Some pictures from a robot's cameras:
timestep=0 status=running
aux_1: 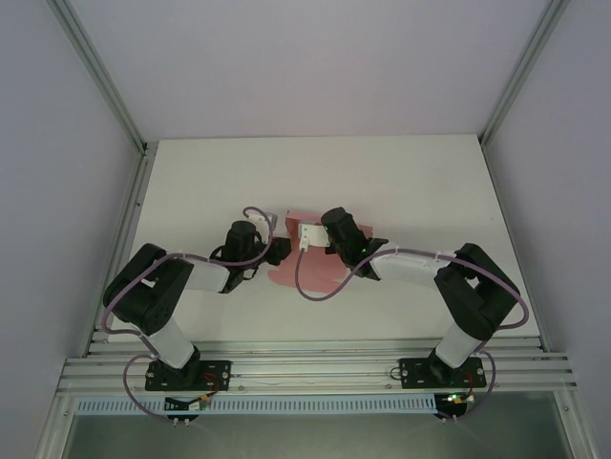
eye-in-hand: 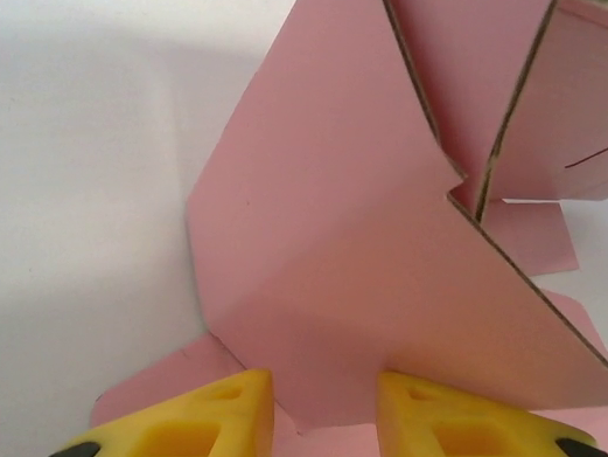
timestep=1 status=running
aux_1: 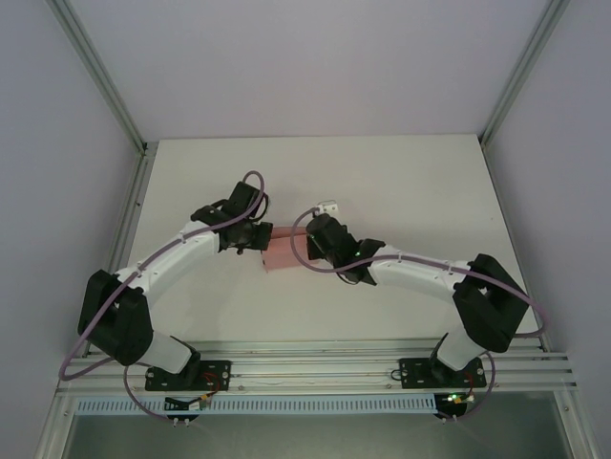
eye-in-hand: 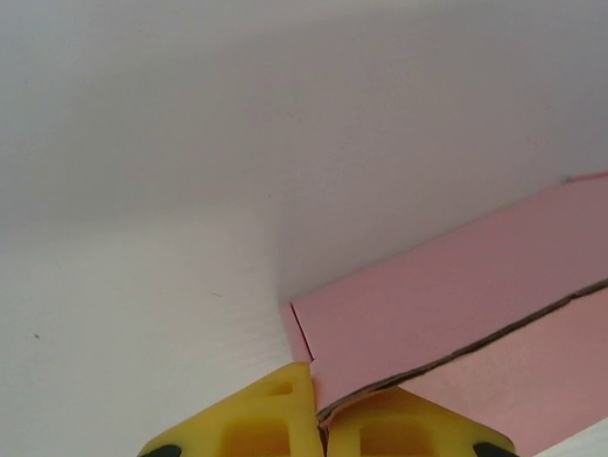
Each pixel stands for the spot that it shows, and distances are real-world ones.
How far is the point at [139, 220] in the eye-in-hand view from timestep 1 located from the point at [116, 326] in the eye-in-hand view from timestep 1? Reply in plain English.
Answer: The vector from the point at [139, 220] in the eye-in-hand view from timestep 1 to the point at [116, 326] in the eye-in-hand view from timestep 1 has a length of 0.047 m.
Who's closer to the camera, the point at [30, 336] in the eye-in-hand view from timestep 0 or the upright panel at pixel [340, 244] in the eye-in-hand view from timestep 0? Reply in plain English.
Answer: For the point at [30, 336] in the eye-in-hand view from timestep 0 versus the upright panel at pixel [340, 244] in the eye-in-hand view from timestep 0, closer to the camera is the upright panel at pixel [340, 244] in the eye-in-hand view from timestep 0.
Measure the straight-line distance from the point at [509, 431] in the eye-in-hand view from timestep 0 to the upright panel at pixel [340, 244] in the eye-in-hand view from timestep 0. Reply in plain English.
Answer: The segment joining the point at [509, 431] in the eye-in-hand view from timestep 0 and the upright panel at pixel [340, 244] in the eye-in-hand view from timestep 0 has a length of 0.039 m.
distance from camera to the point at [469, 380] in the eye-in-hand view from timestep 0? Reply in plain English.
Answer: The range from the camera to the point at [469, 380] in the eye-in-hand view from timestep 0 is 0.077 m.
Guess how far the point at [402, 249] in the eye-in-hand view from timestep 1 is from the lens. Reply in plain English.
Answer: From where the picture was taken, the point at [402, 249] in the eye-in-hand view from timestep 1 is about 0.208 m away.
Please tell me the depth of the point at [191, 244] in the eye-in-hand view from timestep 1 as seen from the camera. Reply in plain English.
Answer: The scene depth at the point at [191, 244] in the eye-in-hand view from timestep 1 is 0.204 m.
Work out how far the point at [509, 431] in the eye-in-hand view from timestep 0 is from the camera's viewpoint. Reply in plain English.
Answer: The camera sees the point at [509, 431] in the eye-in-hand view from timestep 0 at a depth of 0.066 m.
